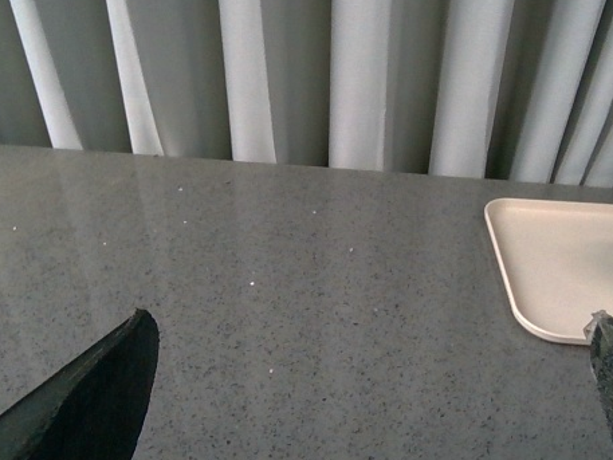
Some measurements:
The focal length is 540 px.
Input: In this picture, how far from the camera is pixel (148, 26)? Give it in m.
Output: 0.610
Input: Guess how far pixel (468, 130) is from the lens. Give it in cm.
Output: 64.7
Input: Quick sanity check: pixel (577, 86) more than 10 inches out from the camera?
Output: yes
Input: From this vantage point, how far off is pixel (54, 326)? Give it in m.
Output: 0.447
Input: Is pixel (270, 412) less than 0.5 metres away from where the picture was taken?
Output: yes
